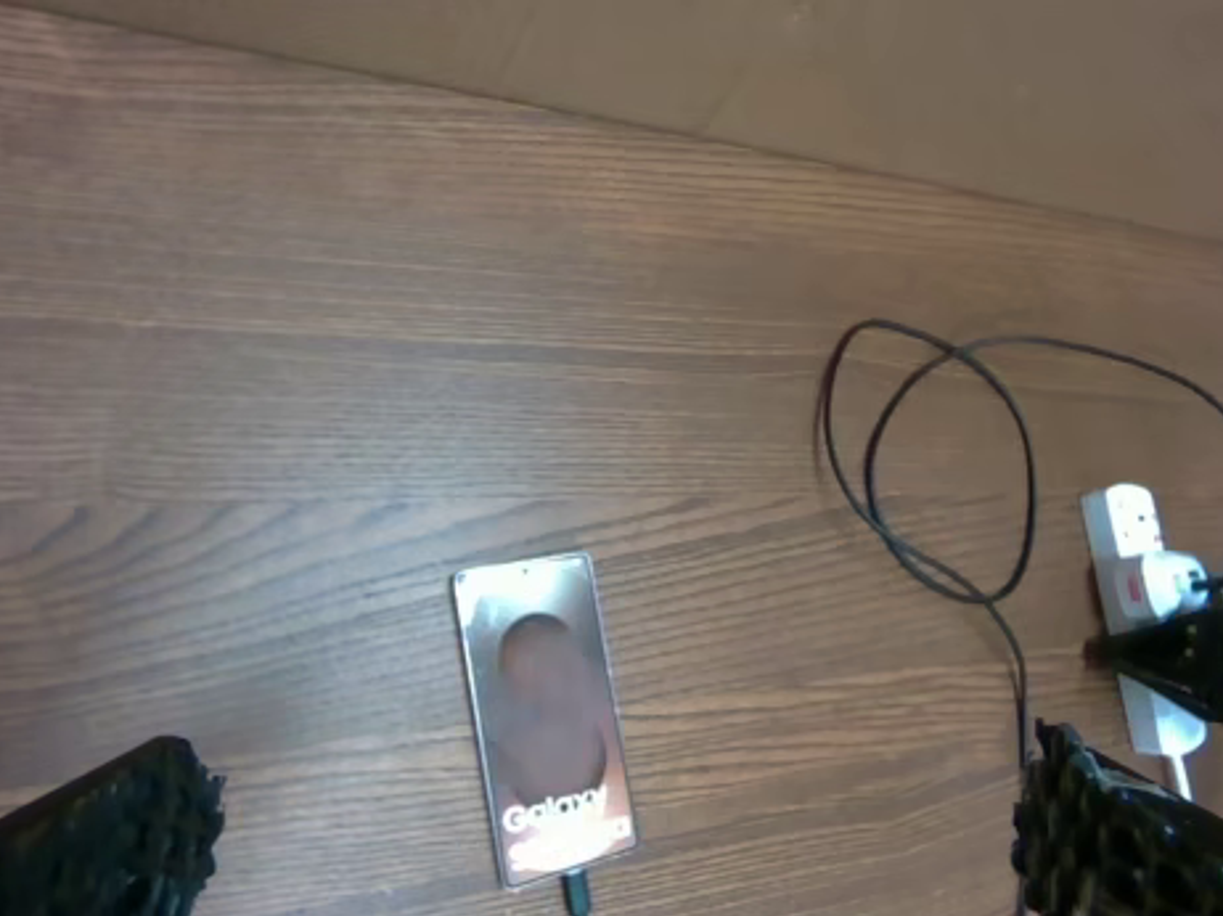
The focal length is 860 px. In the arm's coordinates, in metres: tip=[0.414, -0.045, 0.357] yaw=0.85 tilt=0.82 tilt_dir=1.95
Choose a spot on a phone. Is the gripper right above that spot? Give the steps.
Phone: at (538, 671)
Going straight down, the gripper lands at: (286, 717)
Gap right in the picture ≈ 0.124 m
Gap up in the picture ≈ 0.025 m
Picture right, in the arm's axes = (cos(yaw), sin(yaw)) = (cos(0.85), sin(0.85)) = (0.660, 0.751)
Picture up, in the arm's axes = (-sin(yaw), cos(yaw)) = (-0.751, 0.660)
Move = gap right × picture right + gap up × picture up = 0.124 × (0.660, 0.751) + 0.025 × (-0.751, 0.660) = (0.063, 0.110) m
New position = tip + move = (0.414, -0.045) + (0.063, 0.110) = (0.477, 0.065) m
Distance to move = √(0.063² + 0.110²) = 0.127 m
Lined up (within 0.02 m)? 0.127 ≥ 0.02, so no
